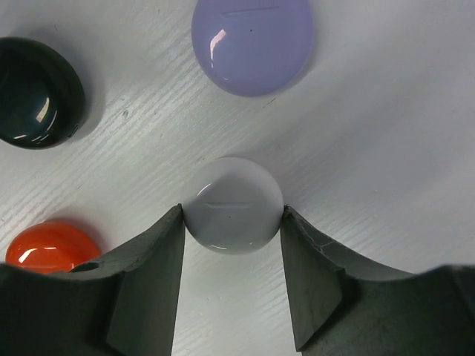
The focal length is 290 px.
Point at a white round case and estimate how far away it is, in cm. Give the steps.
Position in the image: (233, 205)
Opposite edges: (182, 205), (283, 205)
Span in pixels = 283 - 182 = 101 px
Physical span ~ 4.7 cm
Depth = focal length * physical span / span in pixels = 290 * 4.7 / 101 = 13.5 cm
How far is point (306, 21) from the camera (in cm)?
11.0
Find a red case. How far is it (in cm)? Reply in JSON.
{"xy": [53, 248], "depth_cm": 14.8}
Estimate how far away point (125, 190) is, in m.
0.154
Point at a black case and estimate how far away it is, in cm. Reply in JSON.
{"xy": [33, 93], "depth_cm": 12.2}
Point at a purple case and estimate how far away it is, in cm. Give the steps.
Position in the image: (252, 44)
Opposite edges: (194, 48), (313, 48)
Span in pixels = 313 - 194 = 119 px
Physical span ~ 4.8 cm
Depth = focal length * physical span / span in pixels = 290 * 4.8 / 119 = 11.7 cm
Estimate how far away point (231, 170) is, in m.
0.130
